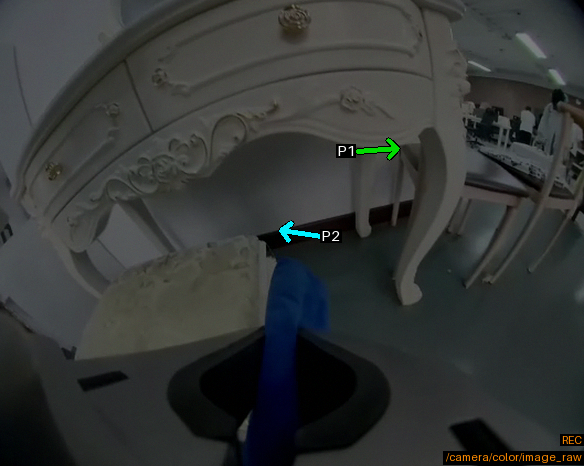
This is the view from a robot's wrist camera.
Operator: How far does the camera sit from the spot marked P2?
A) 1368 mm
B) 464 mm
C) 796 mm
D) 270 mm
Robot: C
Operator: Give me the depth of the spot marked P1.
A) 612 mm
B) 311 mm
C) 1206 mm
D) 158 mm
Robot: A
